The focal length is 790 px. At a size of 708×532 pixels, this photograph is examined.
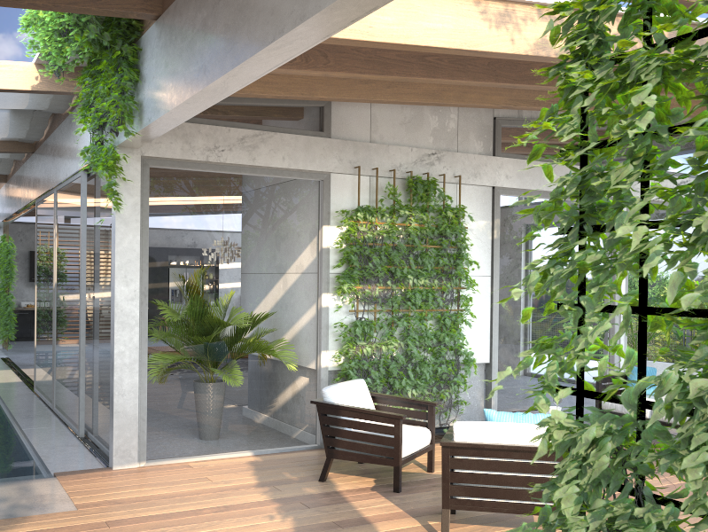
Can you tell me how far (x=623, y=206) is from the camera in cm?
189

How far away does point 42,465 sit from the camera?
22.8 feet

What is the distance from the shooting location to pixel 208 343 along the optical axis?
701cm

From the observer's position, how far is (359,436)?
20.0 ft

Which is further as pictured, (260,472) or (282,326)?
(282,326)

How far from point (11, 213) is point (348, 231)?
8.90 m

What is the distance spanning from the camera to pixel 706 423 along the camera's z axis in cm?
165

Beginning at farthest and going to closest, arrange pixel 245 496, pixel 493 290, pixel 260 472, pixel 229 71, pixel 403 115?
pixel 493 290
pixel 403 115
pixel 260 472
pixel 245 496
pixel 229 71

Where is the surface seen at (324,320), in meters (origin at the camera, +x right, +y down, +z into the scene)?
(-0.28, 0.52, 7.53)

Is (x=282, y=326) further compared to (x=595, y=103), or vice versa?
(x=282, y=326)

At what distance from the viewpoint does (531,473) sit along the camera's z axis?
15.4 feet

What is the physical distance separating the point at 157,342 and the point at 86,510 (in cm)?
175

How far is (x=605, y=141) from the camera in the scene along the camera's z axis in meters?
2.02

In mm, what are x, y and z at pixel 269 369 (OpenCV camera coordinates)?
(-785, 962, 7290)

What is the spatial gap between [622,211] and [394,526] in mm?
3660

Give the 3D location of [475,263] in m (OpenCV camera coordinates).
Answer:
(1.27, -0.02, 8.25)

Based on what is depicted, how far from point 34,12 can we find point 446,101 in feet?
12.1

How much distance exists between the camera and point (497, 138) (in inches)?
337

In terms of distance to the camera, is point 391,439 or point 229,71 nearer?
point 229,71

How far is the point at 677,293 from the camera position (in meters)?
1.81

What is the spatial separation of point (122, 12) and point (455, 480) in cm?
377

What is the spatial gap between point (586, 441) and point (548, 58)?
461cm

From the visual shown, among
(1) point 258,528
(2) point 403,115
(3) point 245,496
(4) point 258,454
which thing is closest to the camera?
(1) point 258,528
